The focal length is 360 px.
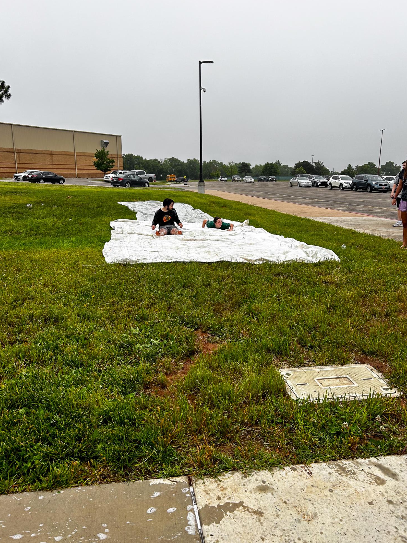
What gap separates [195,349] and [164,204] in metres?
6.39

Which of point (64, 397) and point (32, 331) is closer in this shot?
point (64, 397)

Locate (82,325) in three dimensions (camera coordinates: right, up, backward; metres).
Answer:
(-1.20, -0.54, -3.60)

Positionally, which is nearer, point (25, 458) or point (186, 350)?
point (25, 458)

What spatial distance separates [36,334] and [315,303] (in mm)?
3074

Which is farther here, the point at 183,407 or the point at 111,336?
the point at 111,336

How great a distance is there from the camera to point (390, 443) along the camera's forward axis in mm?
2139

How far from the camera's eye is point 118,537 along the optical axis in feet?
5.13

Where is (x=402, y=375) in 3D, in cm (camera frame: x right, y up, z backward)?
(152, -80, -279)

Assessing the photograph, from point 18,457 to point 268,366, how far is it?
183 cm

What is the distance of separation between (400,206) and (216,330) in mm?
6346

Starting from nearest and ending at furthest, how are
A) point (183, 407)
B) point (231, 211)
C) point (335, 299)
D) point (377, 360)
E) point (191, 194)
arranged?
1. point (183, 407)
2. point (377, 360)
3. point (335, 299)
4. point (231, 211)
5. point (191, 194)

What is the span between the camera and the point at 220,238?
887cm

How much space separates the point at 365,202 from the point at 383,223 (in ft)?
38.3

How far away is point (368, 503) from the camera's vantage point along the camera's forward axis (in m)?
1.75

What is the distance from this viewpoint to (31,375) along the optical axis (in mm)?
2708

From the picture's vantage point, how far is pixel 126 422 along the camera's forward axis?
2.26 meters

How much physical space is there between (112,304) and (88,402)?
1982 millimetres

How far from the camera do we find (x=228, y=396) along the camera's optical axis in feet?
8.35

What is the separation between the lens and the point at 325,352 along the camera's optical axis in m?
3.18

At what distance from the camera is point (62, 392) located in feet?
8.16

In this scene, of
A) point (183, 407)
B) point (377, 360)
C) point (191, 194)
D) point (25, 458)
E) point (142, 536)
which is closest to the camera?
point (142, 536)

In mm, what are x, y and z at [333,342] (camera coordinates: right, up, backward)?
(1205, -663, -3388)
